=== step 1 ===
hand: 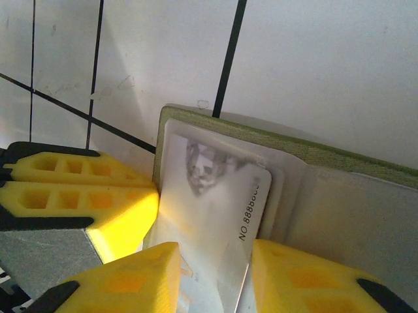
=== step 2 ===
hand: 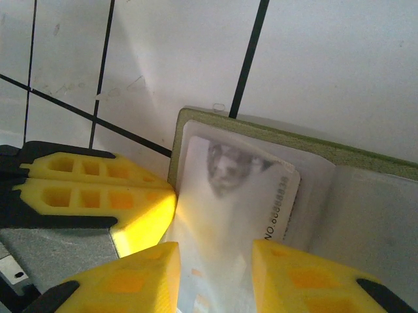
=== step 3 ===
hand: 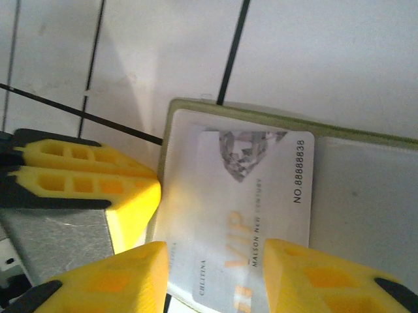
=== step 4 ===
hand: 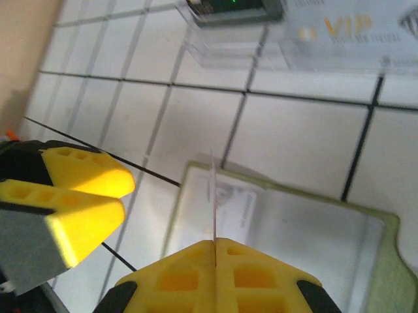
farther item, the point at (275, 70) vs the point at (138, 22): the point at (138, 22)
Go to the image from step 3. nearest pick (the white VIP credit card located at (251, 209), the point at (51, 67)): the white VIP credit card located at (251, 209)
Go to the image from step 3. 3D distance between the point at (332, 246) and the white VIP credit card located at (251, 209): 3 cm
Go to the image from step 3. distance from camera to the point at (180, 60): 14 cm
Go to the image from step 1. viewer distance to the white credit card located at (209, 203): 11 cm
